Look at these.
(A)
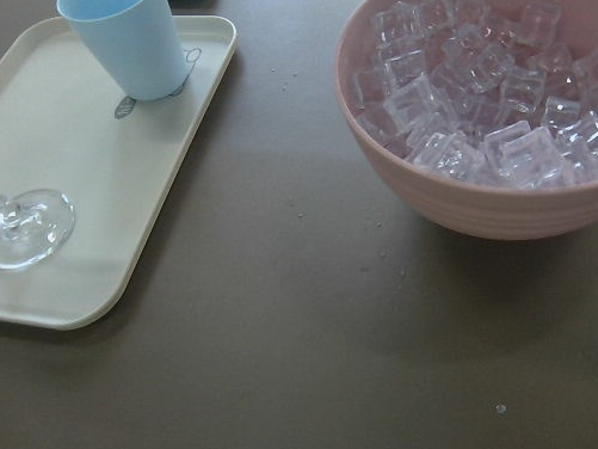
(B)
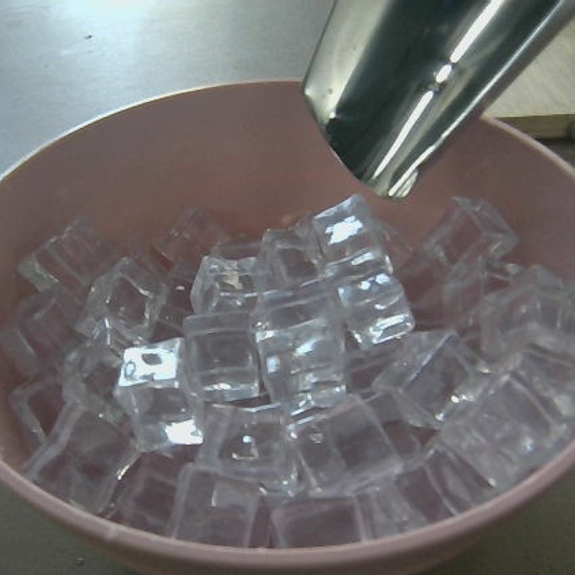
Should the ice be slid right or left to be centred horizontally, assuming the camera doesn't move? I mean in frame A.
left
